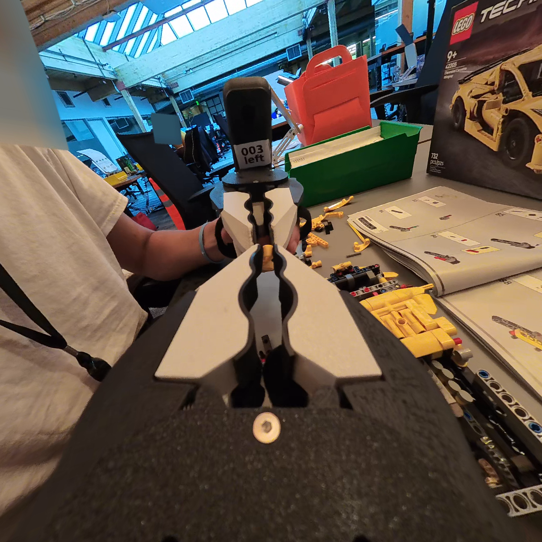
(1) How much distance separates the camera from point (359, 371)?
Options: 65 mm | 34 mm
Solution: 65 mm
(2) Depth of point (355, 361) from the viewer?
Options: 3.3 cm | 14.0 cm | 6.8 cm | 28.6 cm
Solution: 6.8 cm
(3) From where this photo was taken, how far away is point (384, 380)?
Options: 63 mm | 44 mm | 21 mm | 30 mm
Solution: 63 mm
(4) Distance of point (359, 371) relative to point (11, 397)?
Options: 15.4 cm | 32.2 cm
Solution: 32.2 cm
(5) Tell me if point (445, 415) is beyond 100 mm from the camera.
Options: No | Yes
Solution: No
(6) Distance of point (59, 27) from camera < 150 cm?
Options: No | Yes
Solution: No
